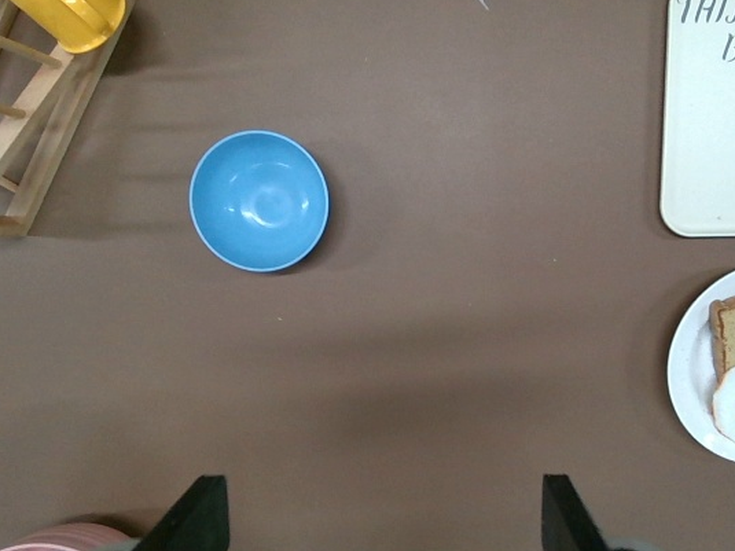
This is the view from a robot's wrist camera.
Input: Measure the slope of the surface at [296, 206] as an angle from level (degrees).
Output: 11
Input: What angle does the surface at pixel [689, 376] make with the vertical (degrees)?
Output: 72
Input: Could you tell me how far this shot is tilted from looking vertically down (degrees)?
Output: 8
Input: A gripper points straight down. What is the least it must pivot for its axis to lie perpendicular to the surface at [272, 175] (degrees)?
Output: 19
